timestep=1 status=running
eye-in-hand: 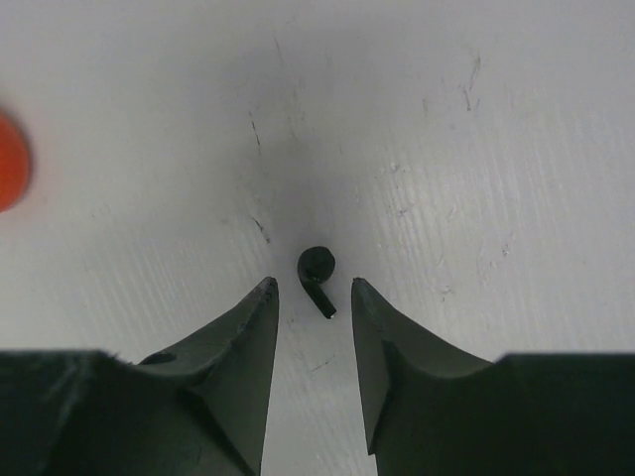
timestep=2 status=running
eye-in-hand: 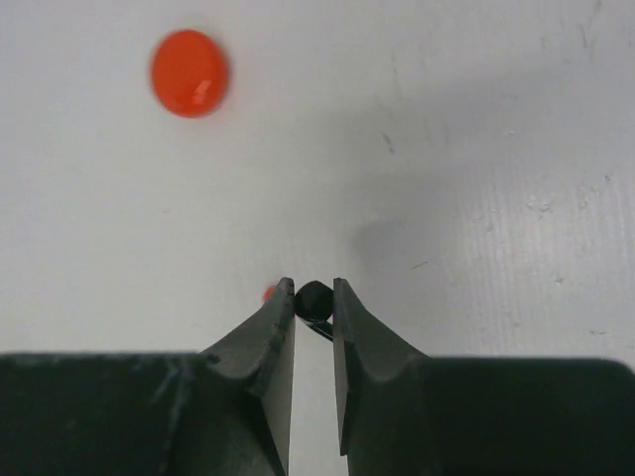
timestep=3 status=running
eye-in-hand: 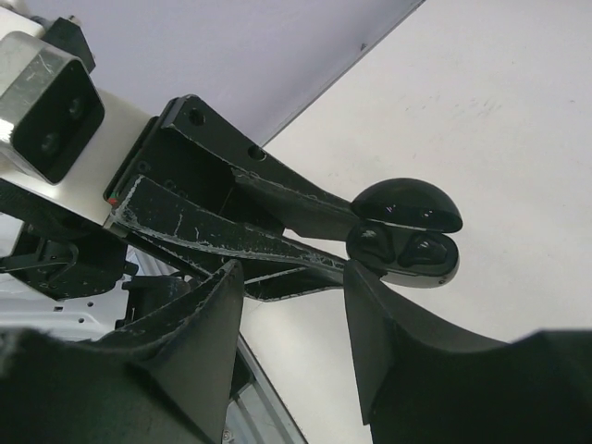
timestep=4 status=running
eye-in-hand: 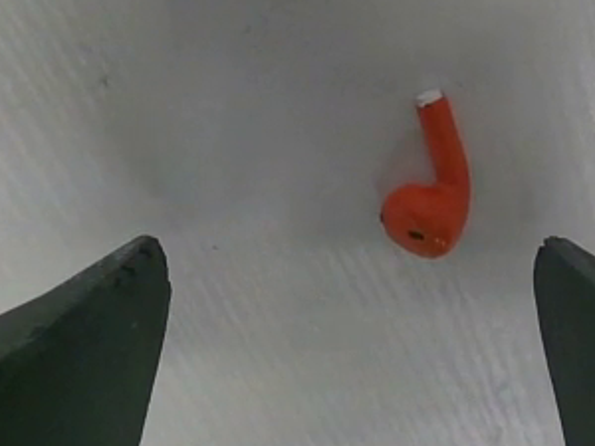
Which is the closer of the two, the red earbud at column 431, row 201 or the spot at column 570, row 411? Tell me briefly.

the spot at column 570, row 411

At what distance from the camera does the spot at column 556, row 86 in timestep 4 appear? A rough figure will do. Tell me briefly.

The depth is 6in.

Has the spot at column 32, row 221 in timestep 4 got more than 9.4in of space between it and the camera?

No

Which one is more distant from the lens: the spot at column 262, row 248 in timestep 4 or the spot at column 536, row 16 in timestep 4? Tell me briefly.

The spot at column 262, row 248 in timestep 4 is further.

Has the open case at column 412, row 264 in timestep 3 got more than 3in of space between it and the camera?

Yes

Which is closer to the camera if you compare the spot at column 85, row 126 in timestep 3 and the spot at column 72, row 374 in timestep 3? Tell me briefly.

It looks like the spot at column 72, row 374 in timestep 3 is nearer.

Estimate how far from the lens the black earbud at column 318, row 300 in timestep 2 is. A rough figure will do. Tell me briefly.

6in.

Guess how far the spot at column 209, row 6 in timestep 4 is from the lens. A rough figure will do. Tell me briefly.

About 6in.

